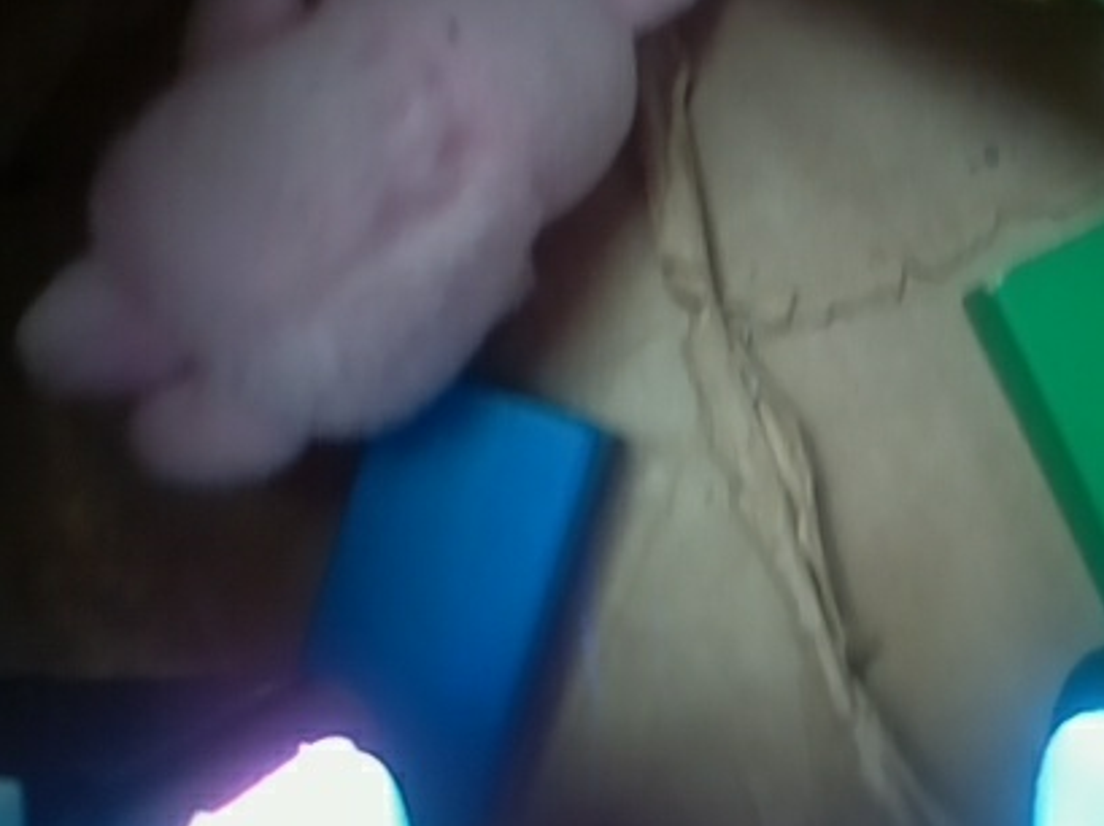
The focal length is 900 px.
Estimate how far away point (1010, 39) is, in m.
0.146
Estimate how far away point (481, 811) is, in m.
0.132
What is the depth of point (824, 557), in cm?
14.4
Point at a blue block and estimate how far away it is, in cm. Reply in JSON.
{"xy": [473, 500], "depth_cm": 13.3}
